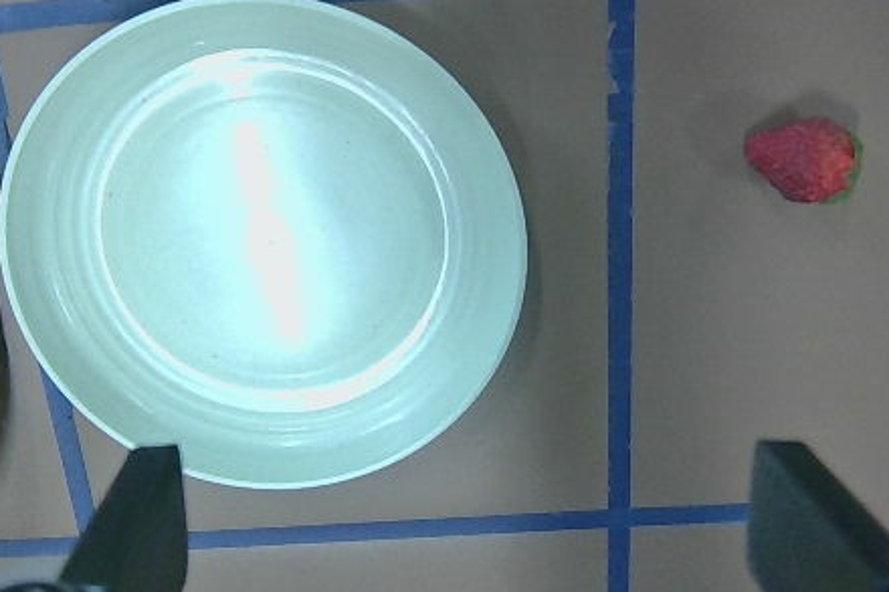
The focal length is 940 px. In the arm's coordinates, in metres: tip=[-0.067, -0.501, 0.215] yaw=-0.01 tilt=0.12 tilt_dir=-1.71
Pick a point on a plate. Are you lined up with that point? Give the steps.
Plate: at (261, 239)
Where the gripper would land: (448, 166)
Gap right in the image ≈ -0.073 m
Gap up in the image ≈ -0.030 m
Image right, in the arm's axes = (cos(yaw), sin(yaw)) = (cos(-0.01), sin(-0.01)) = (1.000, -0.010)
Image up, in the arm's axes = (-sin(yaw), cos(yaw)) = (0.010, 1.000)
Move = gap right · image right + gap up · image up = -0.073 · (1.000, -0.010) + (-0.030) · (0.010, 1.000) = (-0.073, -0.029) m
Goal = tip + move = (-0.067, -0.501) + (-0.073, -0.029) = (-0.140, -0.530) m
Distance to move = √((-0.073)² + (-0.029)²) = 0.079 m
Lined up (within 0.02 m)? 0.079 ≥ 0.02, so no
